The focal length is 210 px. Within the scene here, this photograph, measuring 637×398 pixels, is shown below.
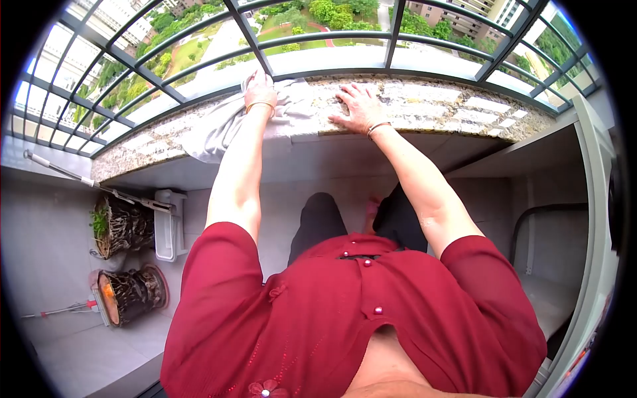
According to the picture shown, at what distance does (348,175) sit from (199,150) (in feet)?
2.371

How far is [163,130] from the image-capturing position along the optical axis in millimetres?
525

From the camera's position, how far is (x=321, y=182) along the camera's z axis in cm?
103.7

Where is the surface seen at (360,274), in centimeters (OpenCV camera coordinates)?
(5.8, 8.2, 22.7)

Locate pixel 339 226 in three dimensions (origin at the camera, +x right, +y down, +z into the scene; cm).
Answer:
(9.4, 7.2, 67.3)

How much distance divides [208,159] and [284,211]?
611mm

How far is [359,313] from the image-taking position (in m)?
0.177

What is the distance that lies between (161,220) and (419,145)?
145.4 centimetres

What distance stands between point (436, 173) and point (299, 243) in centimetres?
45.5

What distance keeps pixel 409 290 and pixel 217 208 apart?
0.861ft

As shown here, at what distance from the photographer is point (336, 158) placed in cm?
96.2

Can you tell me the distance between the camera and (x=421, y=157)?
32.3cm

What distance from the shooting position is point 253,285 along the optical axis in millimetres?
196

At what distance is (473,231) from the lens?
225 mm

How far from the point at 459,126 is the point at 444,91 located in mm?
109

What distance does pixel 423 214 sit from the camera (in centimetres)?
30.2

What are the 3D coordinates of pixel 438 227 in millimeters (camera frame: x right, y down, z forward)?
(192, 35, 265)

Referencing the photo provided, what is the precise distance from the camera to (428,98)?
1.358ft
